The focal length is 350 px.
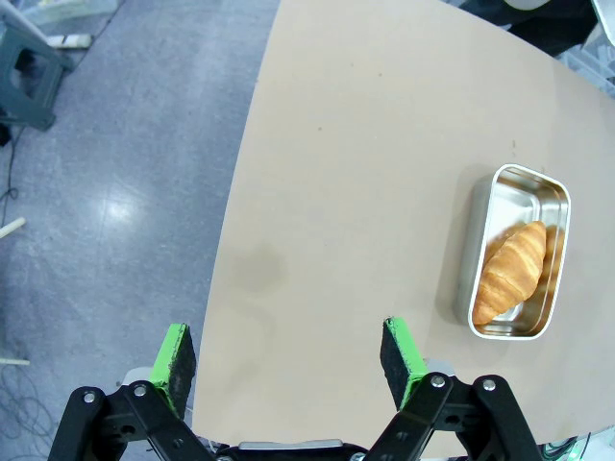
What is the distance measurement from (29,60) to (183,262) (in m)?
1.25

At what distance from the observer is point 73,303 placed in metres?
1.16

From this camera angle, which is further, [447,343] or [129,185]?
[129,185]

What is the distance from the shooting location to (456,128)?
370 mm

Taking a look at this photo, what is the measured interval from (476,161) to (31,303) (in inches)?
64.79

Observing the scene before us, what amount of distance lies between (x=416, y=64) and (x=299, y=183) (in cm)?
20.0

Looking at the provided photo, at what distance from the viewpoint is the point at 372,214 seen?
36.5 centimetres

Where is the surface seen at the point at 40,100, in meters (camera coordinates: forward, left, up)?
(1.056, 1.092, 0.552)

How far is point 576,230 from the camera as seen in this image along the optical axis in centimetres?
39.1

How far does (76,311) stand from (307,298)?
1.25 metres

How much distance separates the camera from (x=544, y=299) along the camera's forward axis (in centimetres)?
35.1

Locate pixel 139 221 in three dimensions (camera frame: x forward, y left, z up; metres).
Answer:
(1.161, 0.603, 0.050)

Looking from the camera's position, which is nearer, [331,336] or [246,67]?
[331,336]

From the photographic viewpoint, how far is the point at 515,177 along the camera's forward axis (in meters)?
0.35

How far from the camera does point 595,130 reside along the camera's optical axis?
0.39 m

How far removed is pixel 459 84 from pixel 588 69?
1.67 meters

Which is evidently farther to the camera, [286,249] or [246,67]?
[246,67]

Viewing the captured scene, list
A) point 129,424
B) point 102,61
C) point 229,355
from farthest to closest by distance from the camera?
1. point 102,61
2. point 229,355
3. point 129,424

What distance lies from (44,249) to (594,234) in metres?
1.69

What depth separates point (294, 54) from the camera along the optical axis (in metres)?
0.35

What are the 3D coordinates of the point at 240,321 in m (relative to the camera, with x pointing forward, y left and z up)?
(0.357, 0.070, -0.091)

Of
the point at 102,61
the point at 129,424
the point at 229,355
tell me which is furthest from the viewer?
the point at 102,61

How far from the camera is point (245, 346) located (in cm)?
35.9
